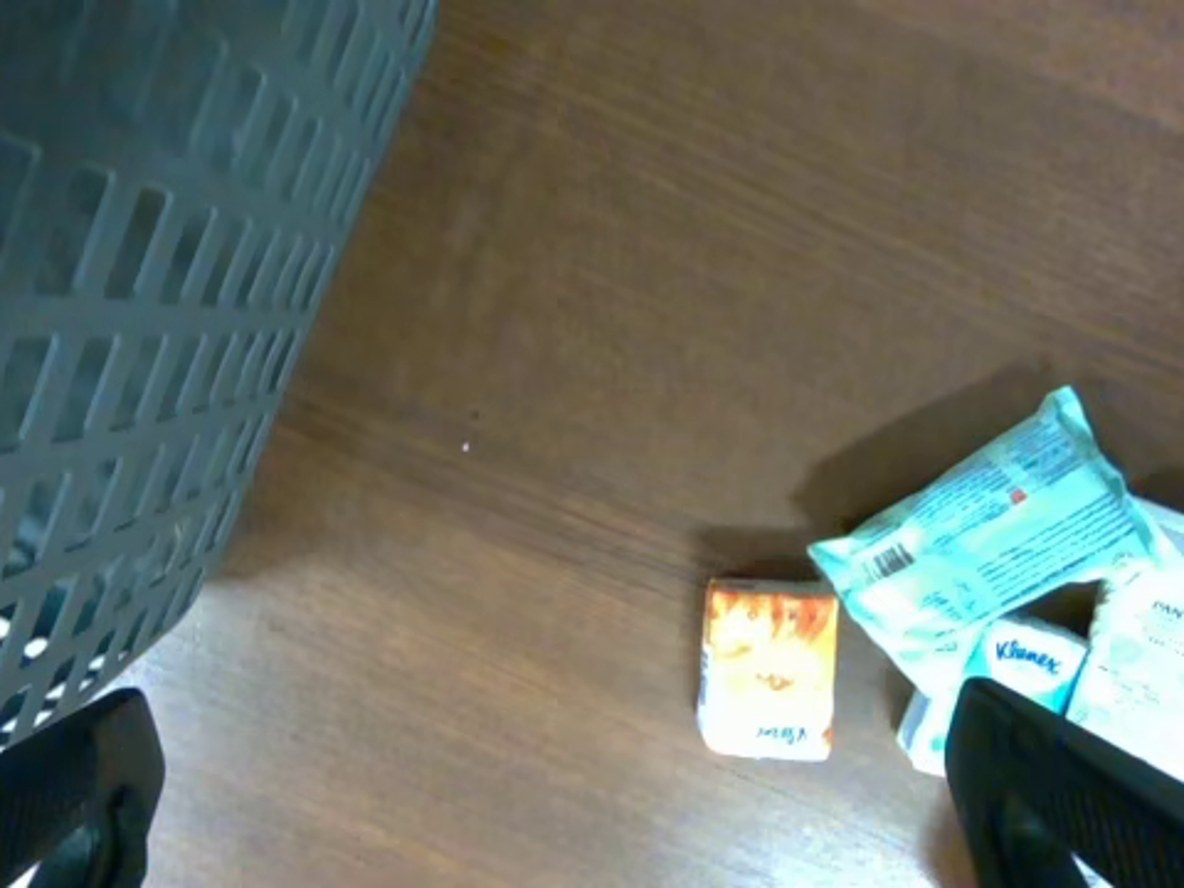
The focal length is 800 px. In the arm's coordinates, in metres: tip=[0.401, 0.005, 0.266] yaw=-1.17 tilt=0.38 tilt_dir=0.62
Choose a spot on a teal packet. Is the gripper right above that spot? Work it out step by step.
Teal packet: at (1027, 521)
Going straight down, the gripper lands at: (611, 470)
Offset right in the image ≈ 0.166 m
Offset up in the image ≈ -0.013 m
Image right, in the arm's axes = (cos(yaw), sin(yaw)) = (cos(-1.17), sin(-1.17)) = (0.390, -0.921)
Image up, in the arm's axes = (-sin(yaw), cos(yaw)) = (0.921, 0.390)
Move = offset right × image right + offset up × image up = 0.166 × (0.390, -0.921) + (-0.013) × (0.921, 0.390) = (0.053, -0.158) m
Goal = tip + move = (0.401, 0.005) + (0.053, -0.158) = (0.454, -0.153) m
Length of the move = √(0.053² + (-0.158)²) = 0.167 m
Lined up (within 0.02 m)? 0.167 ≥ 0.02, so no
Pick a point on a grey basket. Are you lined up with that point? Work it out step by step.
Grey basket: at (82, 164)
Going straight down, the gripper lands at: (611, 470)
Offset right in the image ≈ -0.100 m
Offset up in the image ≈ 0.084 m
Image right, in the arm's axes = (cos(yaw), sin(yaw)) = (cos(-1.17), sin(-1.17)) = (0.390, -0.921)
Image up, in the arm's axes = (-sin(yaw), cos(yaw)) = (0.921, 0.390)
Move = offset right × image right + offset up × image up = -0.100 × (0.390, -0.921) + 0.084 × (0.921, 0.390) = (0.038, 0.125) m
Goal = tip + move = (0.401, 0.005) + (0.038, 0.125) = (0.439, 0.130) m
Length of the move = √(0.038² + 0.125²) = 0.131 m
Lined up (within 0.02 m)? 0.131 ≥ 0.02, so no
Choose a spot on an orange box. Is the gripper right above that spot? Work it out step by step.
Orange box: at (768, 642)
Going straight down, the gripper lands at: (611, 470)
Offset right in the image ≈ 0.068 m
Offset up in the image ≈ -0.070 m
Image right, in the arm's axes = (cos(yaw), sin(yaw)) = (cos(-1.17), sin(-1.17)) = (0.390, -0.921)
Image up, in the arm's axes = (-sin(yaw), cos(yaw)) = (0.921, 0.390)
Move = offset right × image right + offset up × image up = 0.068 × (0.390, -0.921) + (-0.070) × (0.921, 0.390) = (-0.038, -0.090) m
Goal = tip + move = (0.401, 0.005) + (-0.038, -0.090) = (0.363, -0.085) m
Length of the move = √((-0.038)² + (-0.090)²) = 0.098 m
Lined up (within 0.02 m)? 0.098 ≥ 0.02, so no
